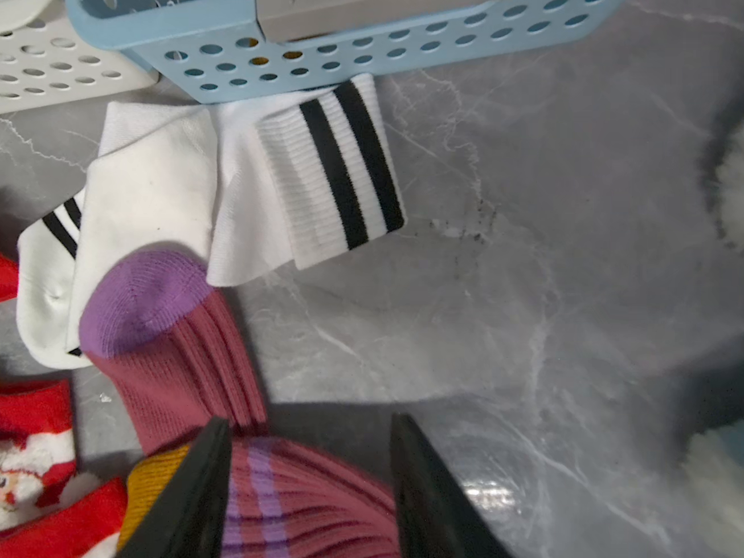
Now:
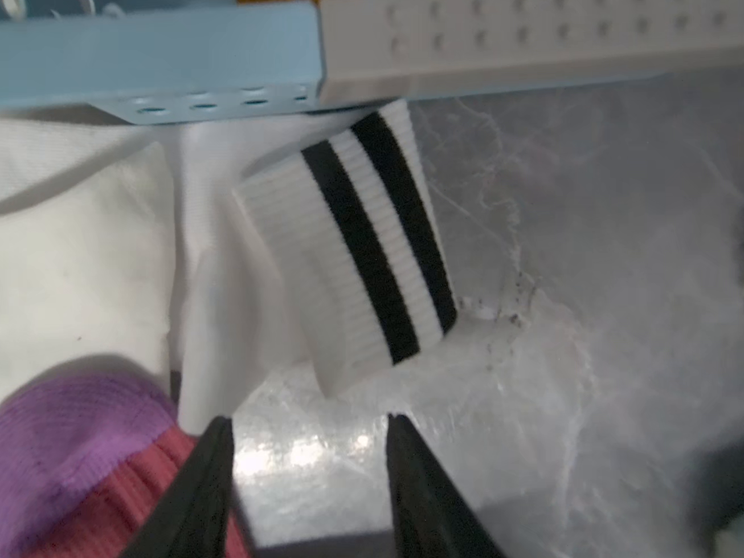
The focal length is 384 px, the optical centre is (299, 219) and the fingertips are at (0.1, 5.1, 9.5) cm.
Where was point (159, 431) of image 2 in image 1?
[204, 295]
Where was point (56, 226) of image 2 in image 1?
[147, 153]
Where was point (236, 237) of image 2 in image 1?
[251, 168]
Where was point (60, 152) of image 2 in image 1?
[152, 120]
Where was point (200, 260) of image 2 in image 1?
[230, 182]
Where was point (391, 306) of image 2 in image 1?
[347, 204]
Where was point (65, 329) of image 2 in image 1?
[150, 221]
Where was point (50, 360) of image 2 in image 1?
[142, 241]
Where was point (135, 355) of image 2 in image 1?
[191, 243]
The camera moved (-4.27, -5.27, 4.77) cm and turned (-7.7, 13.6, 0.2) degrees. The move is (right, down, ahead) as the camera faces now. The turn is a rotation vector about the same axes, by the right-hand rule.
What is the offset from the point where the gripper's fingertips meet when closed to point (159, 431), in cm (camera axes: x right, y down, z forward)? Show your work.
Match in image 1: (204, 295)
Lens distortion: small
Corrected for the turn = (204, 295) rotated by (7.7, -13.6, -0.2) degrees = (102, 247)
Disparity in y = 247 − 431 = -184 px
Pixels from centre = 247 − 219 = 28 px
Depth = (focal length × move down − pixels from centre × move ahead) ÷ disparity = (384 × (-5.27) − 28 × 4.77) ÷ (-184) = (-2023.68 − 133.56) ÷ (-184) = -2157.24 ÷ (-184) = 11.7 cm
Right of the camera ≈ -4.3 cm
Down from the camera ≈ 6.1 cm
From the fingertips = (right, down, depth) − fingertips = (-4.3, 6.1, 11.7) − (0.1, 5.1, 9.5) = (-4.4, 1.0, 2.2) cm
Is that point where the fingertips would close? no
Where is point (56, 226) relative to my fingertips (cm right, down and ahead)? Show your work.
Match in image 1: (147, 153)
Lens distortion: small
Corrected for the turn = (147, 153) rotated by (7.7, -13.6, -0.2) degrees = (19, 85)
Disparity in y = 85 − 226 = -141 px
Pixels from centre = 85 − 219 = -134 px
Depth = (focal length × move down − pixels from centre × move ahead) ÷ disparity = (384 × (-5.27) − (-134) × 4.77) ÷ (-141) = (-2023.68 − (-639.18)) ÷ (-141) = -1384.5 ÷ (-141) = 9.8 cm
Right of the camera = (x − centre x) × depth ÷ focal length = (56 − 299) × 9.8 ÷ 384 = -6.2 cm
Down from the camera = (y − centre y) × depth ÷ focal length = (226 − 219) × 9.8 ÷ 384 = 0.2 cm
From the fingertips = (right, down, depth) − fingertips = (-6.2, 0.2, 9.8) − (0.1, 5.1, 9.5) = (-6.3, -4.9, 0.3) cm
Is that point where the fingertips would close? no
